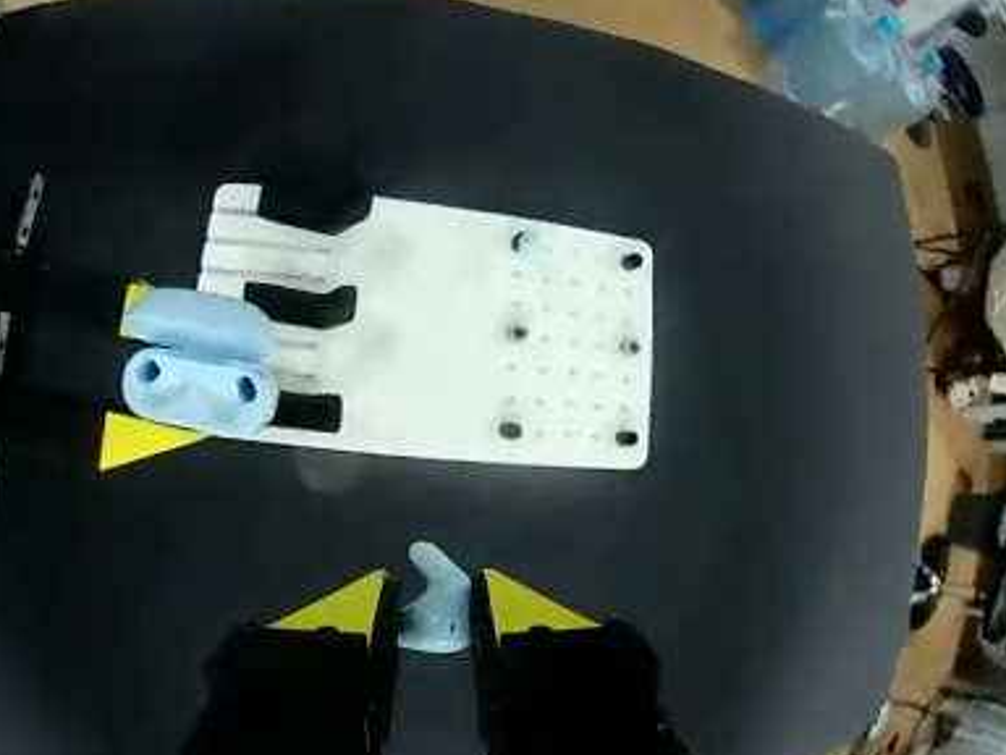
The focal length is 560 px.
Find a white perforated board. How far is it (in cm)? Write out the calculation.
Pixel: (485, 349)
Opposite edges: (415, 458), (439, 205)
Apparent size = sqrt((439 - 415)^2 + (458 - 205)^2) = 254 px
True size: about 15.9 cm
Distance = focal length * true size / apparent size = 560 * 15.9 / 254 = 35.1 cm
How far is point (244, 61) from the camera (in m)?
0.33
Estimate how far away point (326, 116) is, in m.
0.34
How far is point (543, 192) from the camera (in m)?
0.36
